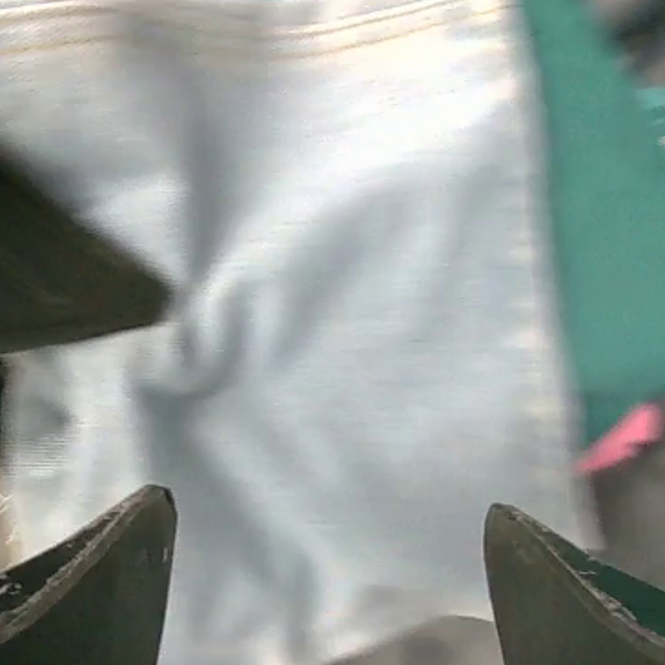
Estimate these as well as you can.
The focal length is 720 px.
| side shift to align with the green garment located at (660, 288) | Right by 134 millimetres |
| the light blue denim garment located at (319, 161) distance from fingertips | 159 millimetres |
